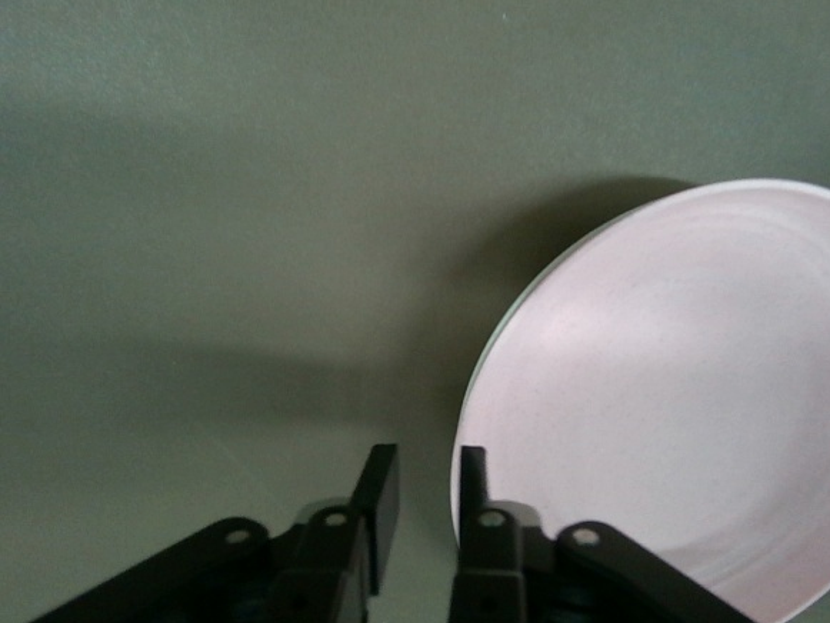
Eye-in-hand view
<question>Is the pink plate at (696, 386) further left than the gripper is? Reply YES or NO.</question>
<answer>NO.</answer>
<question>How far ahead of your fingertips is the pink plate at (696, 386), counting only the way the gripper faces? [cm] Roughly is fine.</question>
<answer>5 cm.</answer>
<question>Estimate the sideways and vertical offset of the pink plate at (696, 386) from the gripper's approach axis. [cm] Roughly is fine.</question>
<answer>Right 10 cm, up 2 cm.</answer>
